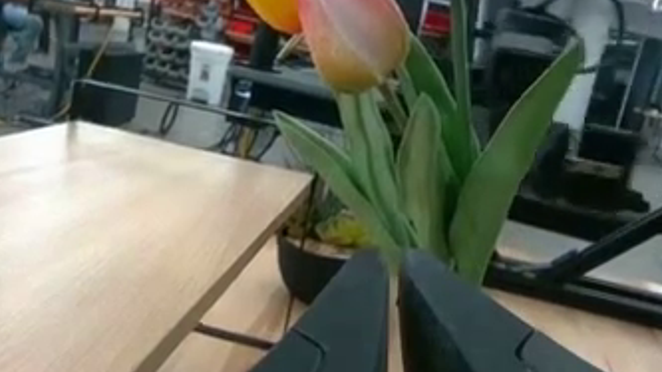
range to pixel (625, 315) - 74.8 centimetres
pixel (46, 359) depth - 19.6 centimetres
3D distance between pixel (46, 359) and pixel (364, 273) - 14.2 centimetres
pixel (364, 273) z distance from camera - 9.4 centimetres
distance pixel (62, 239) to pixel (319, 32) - 15.5 centimetres
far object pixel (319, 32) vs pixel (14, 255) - pixel (14, 255)
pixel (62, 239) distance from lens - 27.9 centimetres
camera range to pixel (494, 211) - 21.0 centimetres
